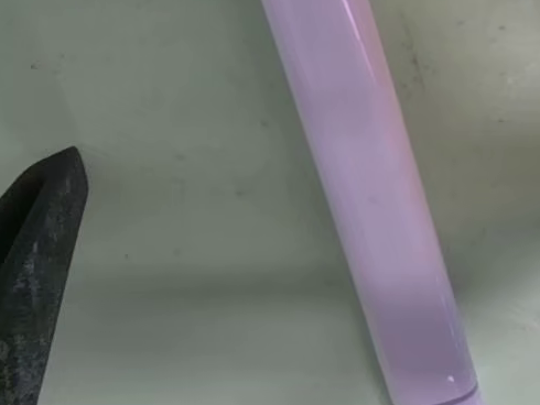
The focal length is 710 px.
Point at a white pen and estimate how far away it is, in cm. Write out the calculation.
Pixel: (363, 170)
Edge pixels: (322, 185), (413, 158)
Size in pixels = sqrt((413 - 322)**2 + (185 - 158)**2) = 95 px
True size ~ 1.5 cm
Depth = focal length * true size / size in pixels = 710 * 1.5 / 95 = 11.2 cm
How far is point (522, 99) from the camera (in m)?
0.123
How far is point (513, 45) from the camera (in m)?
0.120
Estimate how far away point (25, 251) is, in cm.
9.4
